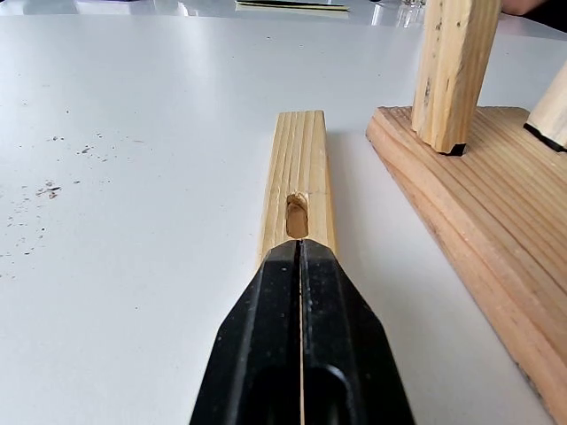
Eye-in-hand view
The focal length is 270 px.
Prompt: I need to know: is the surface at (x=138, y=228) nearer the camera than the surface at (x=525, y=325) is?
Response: no

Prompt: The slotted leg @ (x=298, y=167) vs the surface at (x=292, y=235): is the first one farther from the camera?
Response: yes

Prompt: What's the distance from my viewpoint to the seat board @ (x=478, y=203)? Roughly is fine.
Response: I'd say 5 inches.

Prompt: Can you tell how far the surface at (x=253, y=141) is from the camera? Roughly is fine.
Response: About 8 inches.

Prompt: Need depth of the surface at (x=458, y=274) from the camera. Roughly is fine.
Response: Estimated at 5 inches.

